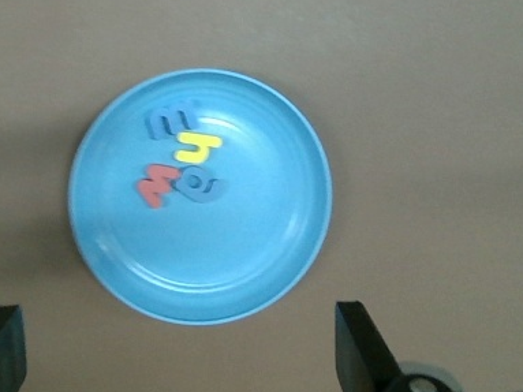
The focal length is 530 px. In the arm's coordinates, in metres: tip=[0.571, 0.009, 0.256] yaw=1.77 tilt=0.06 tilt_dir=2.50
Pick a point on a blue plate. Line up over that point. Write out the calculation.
Blue plate: pixel (200, 191)
Spot straight below the gripper: (185, 170)
Error right in the image ≈ 0.012 m
Error up in the image ≈ -0.018 m
Image right, in the arm's axes = (cos(yaw), sin(yaw)) = (cos(1.77), sin(1.77)) = (-0.198, 0.980)
Image up, in the arm's axes = (-sin(yaw), cos(yaw)) = (-0.980, -0.198)
Move = error right × image right + error up × image up = 0.012 × (-0.198, 0.980) + (-0.018) × (-0.980, -0.198) = (0.015, 0.015) m
Target = tip + move = (0.571, 0.009) + (0.015, 0.015) = (0.586, 0.024) m
Length of the move = √(0.015² + 0.015²) = 0.021 m
Already lined up (within 0.02 m)? 0.021 ≥ 0.02, so no
